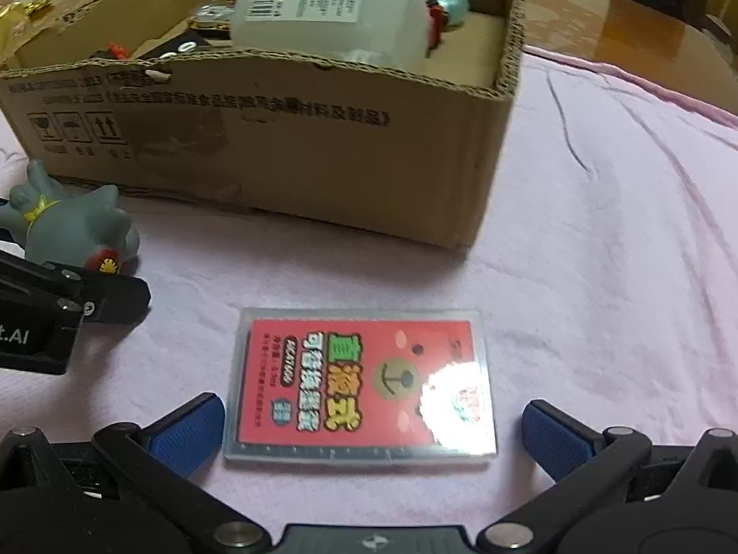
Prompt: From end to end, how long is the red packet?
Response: ~8.6 centimetres

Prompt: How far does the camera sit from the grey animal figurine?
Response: ~13.8 centimetres

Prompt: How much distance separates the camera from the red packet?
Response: ~14.7 centimetres

